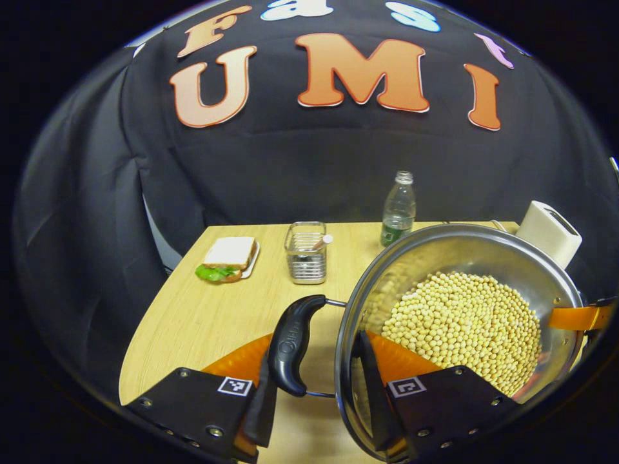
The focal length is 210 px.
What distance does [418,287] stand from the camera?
185 millimetres

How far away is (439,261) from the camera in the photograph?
0.18 metres

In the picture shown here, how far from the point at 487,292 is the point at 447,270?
59mm

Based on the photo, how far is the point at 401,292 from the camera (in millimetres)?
177

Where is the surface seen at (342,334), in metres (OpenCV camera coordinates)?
(0.018, 0.066, 0.103)

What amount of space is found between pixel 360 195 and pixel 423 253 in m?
0.42

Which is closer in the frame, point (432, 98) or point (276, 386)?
point (276, 386)

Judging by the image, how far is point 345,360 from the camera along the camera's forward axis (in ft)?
0.30

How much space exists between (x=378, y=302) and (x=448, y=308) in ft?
0.25

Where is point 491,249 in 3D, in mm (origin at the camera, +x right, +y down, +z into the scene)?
(202, 22, 162)

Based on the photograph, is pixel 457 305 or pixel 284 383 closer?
pixel 284 383

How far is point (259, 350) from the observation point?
0.10 metres

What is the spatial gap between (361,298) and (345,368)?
0.176 ft

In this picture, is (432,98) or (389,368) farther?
(432,98)

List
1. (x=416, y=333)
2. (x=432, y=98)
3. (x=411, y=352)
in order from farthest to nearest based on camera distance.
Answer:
(x=432, y=98) → (x=416, y=333) → (x=411, y=352)

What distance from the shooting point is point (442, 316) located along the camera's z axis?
147mm

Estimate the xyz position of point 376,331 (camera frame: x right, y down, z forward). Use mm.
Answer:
(56, 96, 150)

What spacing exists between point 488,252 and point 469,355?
13.1cm

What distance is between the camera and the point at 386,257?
0.489 ft

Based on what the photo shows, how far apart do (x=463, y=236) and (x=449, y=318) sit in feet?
0.30

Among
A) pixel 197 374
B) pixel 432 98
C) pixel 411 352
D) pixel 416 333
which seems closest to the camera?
pixel 197 374

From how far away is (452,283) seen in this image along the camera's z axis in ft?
0.58

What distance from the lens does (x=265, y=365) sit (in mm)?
86
